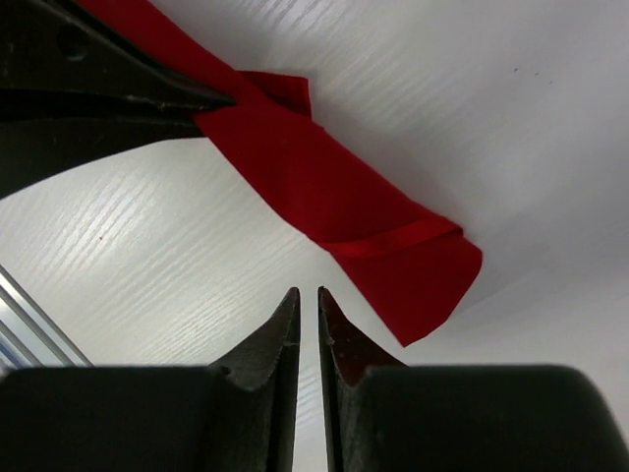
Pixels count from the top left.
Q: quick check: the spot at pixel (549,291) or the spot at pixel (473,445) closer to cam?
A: The spot at pixel (473,445)
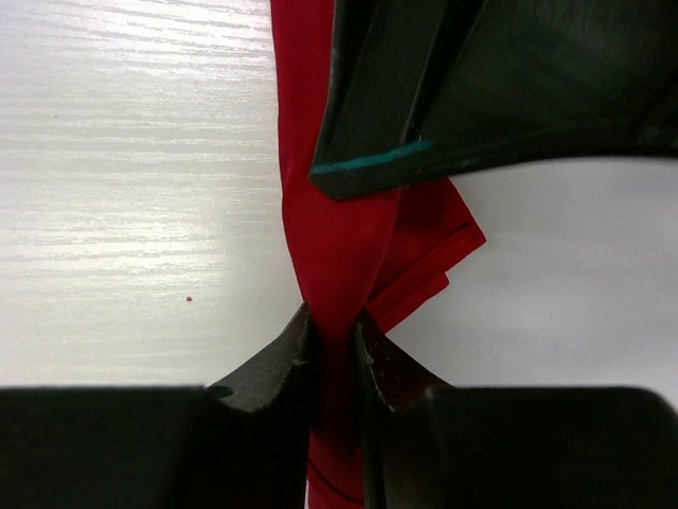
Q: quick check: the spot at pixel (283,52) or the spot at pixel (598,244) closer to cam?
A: The spot at pixel (283,52)
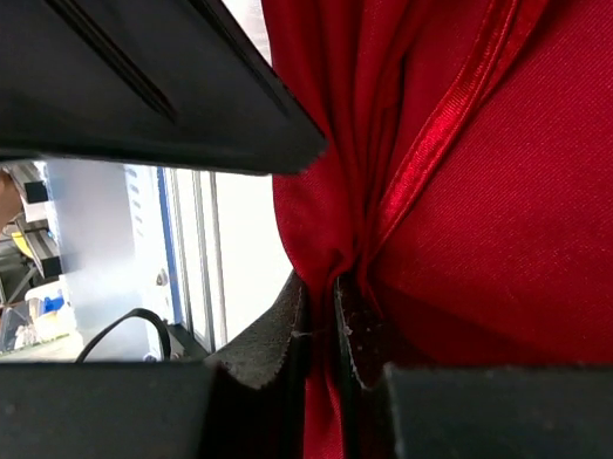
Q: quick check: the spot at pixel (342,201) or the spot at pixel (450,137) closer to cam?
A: The spot at pixel (450,137)
